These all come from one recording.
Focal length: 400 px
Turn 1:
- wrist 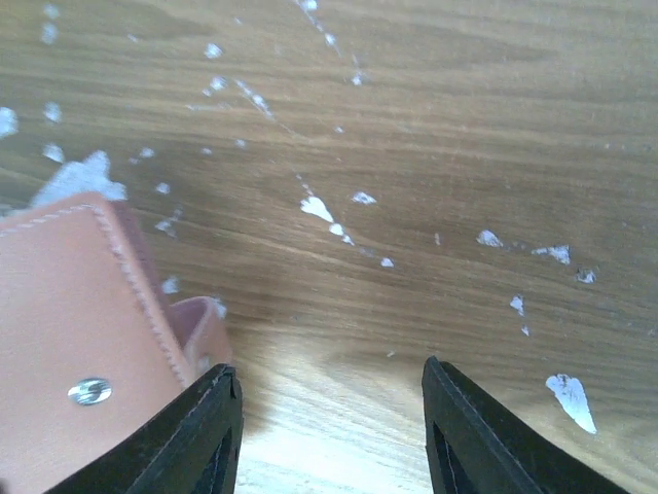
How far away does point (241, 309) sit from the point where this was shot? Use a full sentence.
Point (241, 309) is at a depth of 0.163 m.
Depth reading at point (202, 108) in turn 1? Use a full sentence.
The range from the camera to point (202, 108) in turn 1 is 0.172 m.
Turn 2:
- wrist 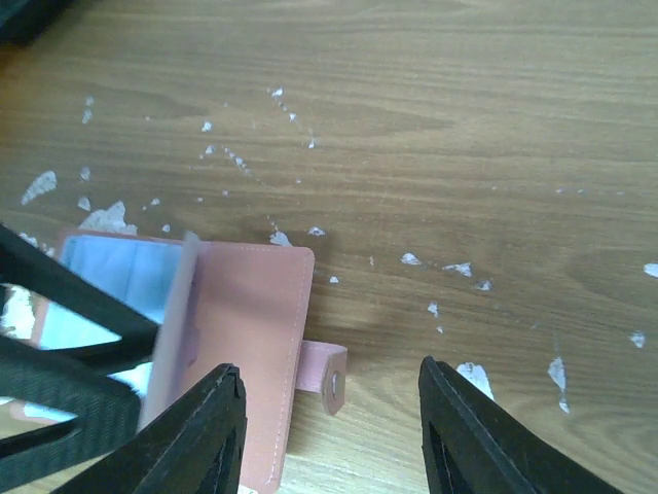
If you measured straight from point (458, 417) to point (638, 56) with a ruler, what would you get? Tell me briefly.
Straight-line distance, point (458, 417) to point (638, 56): 0.218 m.
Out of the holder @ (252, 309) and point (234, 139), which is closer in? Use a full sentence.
Of the holder @ (252, 309) and point (234, 139), the shallower in depth is the holder @ (252, 309).
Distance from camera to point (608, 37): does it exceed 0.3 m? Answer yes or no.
no
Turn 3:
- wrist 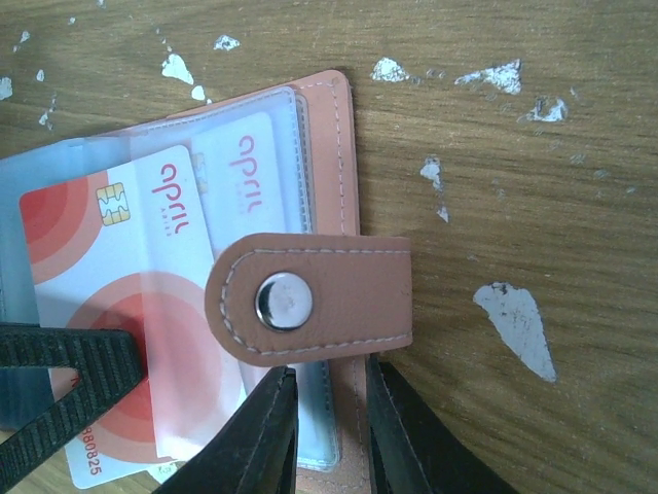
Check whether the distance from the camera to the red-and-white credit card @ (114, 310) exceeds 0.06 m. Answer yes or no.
yes
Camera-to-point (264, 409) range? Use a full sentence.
Measured from the camera, point (264, 409) is 0.071 m away.
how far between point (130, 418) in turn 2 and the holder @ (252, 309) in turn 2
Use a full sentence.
A straight line from point (130, 418) in turn 2 to the holder @ (252, 309) in turn 2 would be 0.054 m long.
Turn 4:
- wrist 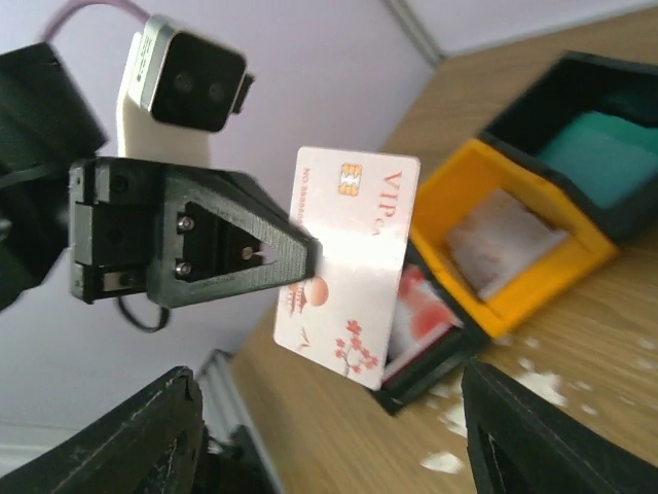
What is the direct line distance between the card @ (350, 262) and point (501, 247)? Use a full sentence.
The actual distance between the card @ (350, 262) and point (501, 247) is close to 0.307 m.
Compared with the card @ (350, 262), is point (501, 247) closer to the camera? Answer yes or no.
no
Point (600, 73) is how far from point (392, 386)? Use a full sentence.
The estimated distance from point (600, 73) to point (392, 386) is 0.352 m.
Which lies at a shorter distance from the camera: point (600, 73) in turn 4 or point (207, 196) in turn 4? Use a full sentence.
Comparing how far point (600, 73) in turn 4 and point (207, 196) in turn 4 are from the camera, the nearer is point (207, 196) in turn 4.
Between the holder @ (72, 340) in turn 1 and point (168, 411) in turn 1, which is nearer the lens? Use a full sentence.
For point (168, 411) in turn 1 versus the holder @ (72, 340) in turn 1, closer to the camera is point (168, 411) in turn 1.
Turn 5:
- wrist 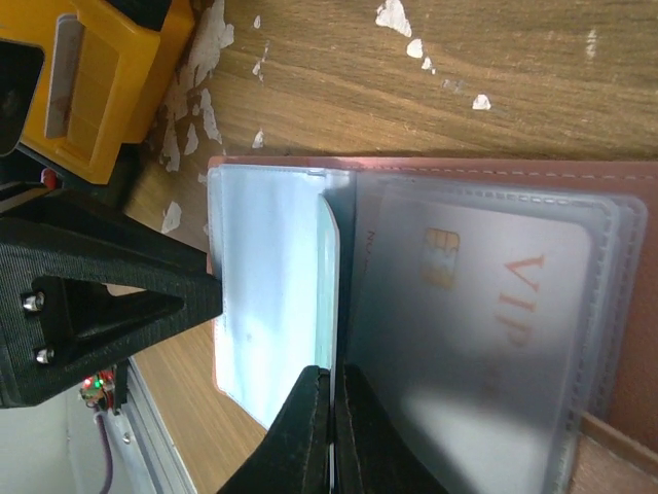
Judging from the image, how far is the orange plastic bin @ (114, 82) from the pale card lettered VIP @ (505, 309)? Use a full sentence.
The real-world distance between the orange plastic bin @ (114, 82) and the pale card lettered VIP @ (505, 309) is approximately 0.179 m.
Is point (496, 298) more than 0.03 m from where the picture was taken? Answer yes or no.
yes
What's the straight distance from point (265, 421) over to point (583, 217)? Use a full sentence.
The distance separating point (265, 421) and point (583, 217) is roughly 0.127 m.
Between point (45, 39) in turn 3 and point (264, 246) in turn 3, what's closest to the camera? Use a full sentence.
Of point (45, 39) in turn 3 and point (264, 246) in turn 3, the shallower in depth is point (264, 246) in turn 3.
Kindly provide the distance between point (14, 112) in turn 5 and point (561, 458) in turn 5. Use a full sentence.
distance from point (14, 112) in turn 5 to point (561, 458) in turn 5 is roughly 0.187 m
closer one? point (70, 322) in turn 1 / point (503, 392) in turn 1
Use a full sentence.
From the camera's viewpoint, the closer of point (70, 322) in turn 1 and point (503, 392) in turn 1 is point (70, 322) in turn 1.
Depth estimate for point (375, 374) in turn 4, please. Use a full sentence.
The camera is separated from point (375, 374) in turn 4 by 0.150 m.
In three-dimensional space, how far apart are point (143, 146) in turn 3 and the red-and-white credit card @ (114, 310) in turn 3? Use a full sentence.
The real-world distance between point (143, 146) in turn 3 and the red-and-white credit card @ (114, 310) in turn 3 is approximately 0.048 m.
